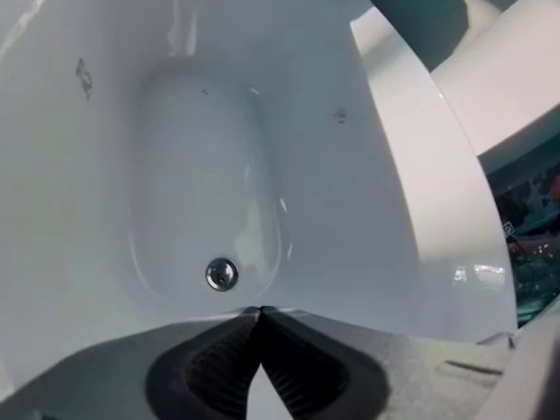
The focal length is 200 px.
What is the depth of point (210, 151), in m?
0.482
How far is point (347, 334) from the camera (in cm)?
7.1
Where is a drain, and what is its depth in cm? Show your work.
Position in the image: (220, 274)
Endpoints: (204, 274), (238, 274)
Span in pixels = 238 - 204 = 34 px
True span: about 7.0 cm
Depth = focal length * true span / span in pixels = 200 * 7.0 / 34 = 41.2 cm
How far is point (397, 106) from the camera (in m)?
0.323
